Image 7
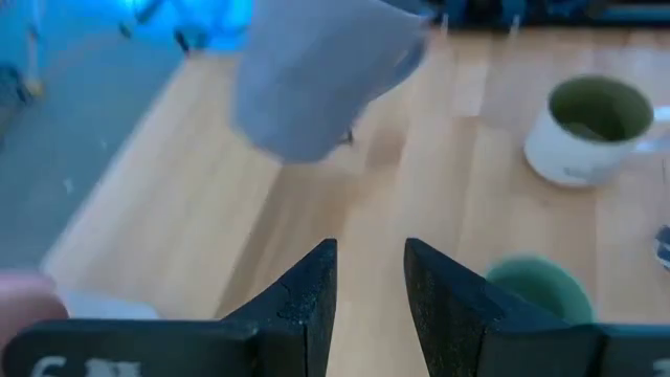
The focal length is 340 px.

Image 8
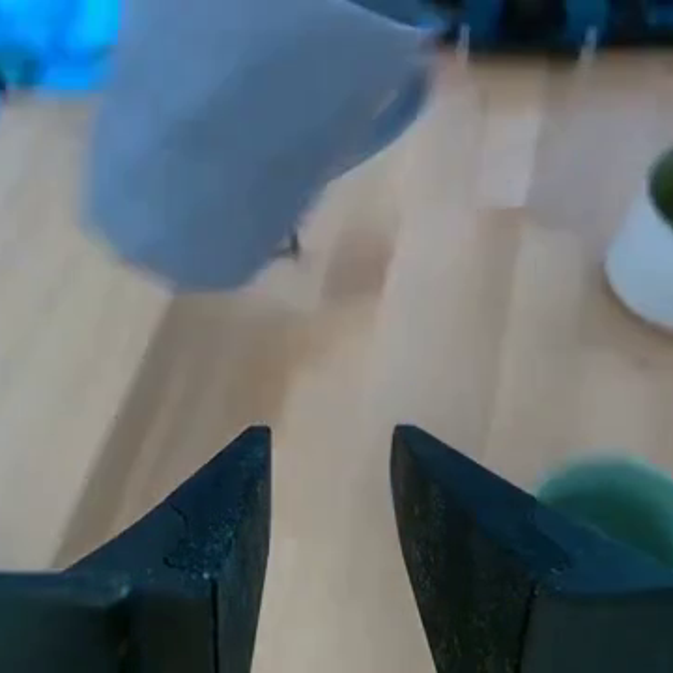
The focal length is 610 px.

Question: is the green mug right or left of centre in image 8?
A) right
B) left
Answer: A)

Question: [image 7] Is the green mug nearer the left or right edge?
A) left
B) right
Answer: B)

